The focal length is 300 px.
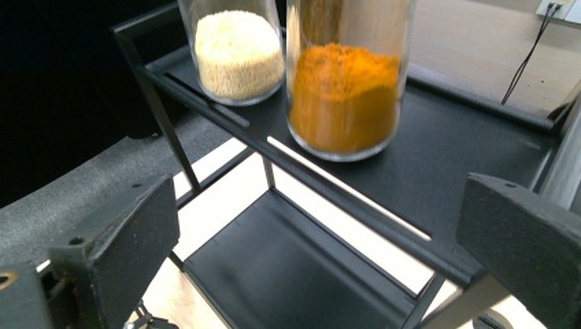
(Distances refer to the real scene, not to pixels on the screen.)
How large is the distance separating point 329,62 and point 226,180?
0.46 meters

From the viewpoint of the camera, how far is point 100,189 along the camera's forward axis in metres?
1.34

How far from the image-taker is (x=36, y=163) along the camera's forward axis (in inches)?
46.14

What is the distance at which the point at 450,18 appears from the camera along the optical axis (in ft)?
4.84

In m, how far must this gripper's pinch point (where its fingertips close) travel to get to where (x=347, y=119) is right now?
0.06

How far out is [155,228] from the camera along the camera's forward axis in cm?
8.0

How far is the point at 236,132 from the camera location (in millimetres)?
196

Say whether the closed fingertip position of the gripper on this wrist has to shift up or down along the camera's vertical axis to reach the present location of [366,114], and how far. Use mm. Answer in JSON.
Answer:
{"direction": "up", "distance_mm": 33}

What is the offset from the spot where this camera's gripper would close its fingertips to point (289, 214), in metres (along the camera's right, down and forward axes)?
(-0.009, 0.076, 0.380)

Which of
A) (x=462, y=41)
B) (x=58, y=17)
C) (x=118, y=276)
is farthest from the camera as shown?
(x=462, y=41)

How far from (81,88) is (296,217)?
3.663 feet

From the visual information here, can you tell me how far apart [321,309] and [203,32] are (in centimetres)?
35.6

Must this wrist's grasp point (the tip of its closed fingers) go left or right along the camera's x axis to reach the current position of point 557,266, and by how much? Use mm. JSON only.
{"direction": "right", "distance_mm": 48}

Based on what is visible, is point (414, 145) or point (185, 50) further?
point (185, 50)

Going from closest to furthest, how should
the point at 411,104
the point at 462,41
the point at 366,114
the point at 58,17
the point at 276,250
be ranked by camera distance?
1. the point at 366,114
2. the point at 411,104
3. the point at 276,250
4. the point at 58,17
5. the point at 462,41

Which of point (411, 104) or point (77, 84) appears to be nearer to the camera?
point (411, 104)

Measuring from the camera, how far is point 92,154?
4.346ft

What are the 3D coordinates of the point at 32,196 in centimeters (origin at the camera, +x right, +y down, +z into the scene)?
(-115.5, 14.6, 132.4)

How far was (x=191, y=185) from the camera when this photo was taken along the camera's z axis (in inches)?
14.97

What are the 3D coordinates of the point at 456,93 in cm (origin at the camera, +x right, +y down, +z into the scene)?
(12.0, -5.1, 21.3)

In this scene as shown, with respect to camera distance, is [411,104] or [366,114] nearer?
[366,114]

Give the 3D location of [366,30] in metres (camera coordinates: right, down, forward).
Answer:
(0.034, -0.059, 0.130)

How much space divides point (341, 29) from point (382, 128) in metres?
0.06

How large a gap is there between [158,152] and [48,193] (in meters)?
0.50

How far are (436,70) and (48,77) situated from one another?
1.81 meters

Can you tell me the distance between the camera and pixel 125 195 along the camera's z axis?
77 mm

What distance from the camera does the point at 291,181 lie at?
22.00 inches
